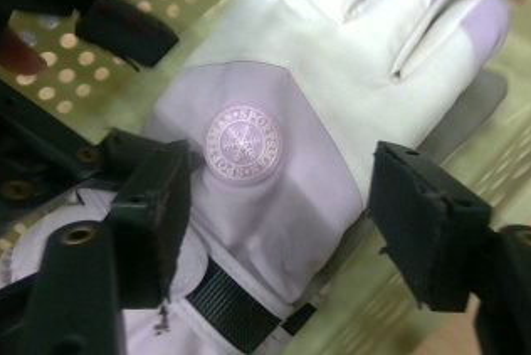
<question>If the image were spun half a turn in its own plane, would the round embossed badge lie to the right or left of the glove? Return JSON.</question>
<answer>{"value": "right"}</answer>
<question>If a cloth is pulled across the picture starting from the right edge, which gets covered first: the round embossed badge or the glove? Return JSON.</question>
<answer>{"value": "the glove"}</answer>
